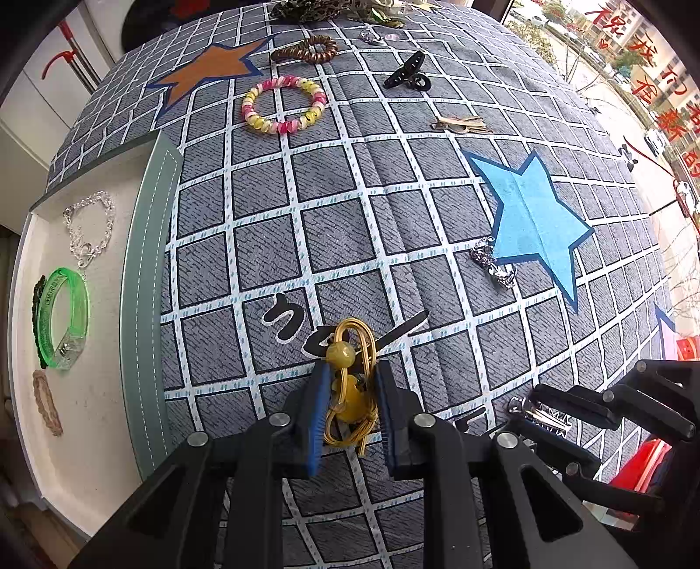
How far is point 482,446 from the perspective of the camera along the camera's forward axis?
69 mm

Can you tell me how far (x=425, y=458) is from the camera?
0.221 ft

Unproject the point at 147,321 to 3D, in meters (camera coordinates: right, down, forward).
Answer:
(-0.108, 0.012, 0.111)

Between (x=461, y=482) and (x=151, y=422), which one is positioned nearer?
(x=461, y=482)

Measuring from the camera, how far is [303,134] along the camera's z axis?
0.154m

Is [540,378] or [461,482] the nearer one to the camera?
[461,482]

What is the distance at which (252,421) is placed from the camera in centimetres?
12.1

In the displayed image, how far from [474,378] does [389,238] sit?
0.089m

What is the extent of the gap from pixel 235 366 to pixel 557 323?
0.197m

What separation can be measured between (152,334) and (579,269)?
0.932ft

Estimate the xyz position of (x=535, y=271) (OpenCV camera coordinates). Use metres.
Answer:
(0.118, -0.018, 0.146)

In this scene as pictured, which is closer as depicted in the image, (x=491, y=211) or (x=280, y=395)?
(x=280, y=395)

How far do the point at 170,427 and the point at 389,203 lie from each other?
182mm

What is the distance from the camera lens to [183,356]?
0.409ft

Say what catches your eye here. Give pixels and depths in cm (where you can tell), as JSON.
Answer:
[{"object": "green bangle", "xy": [64, 320]}, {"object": "silver trinket", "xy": [492, 263], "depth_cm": 14.4}, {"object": "white tray", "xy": [149, 263], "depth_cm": 11.6}, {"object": "pink-yellow spiral band", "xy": [285, 105]}, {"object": "silver chain", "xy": [88, 228]}, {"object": "yellow cord bracelet", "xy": [355, 350]}]

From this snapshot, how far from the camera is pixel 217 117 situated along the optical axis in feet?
0.510

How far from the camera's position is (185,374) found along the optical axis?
0.123 metres

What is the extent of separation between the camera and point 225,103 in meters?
0.159
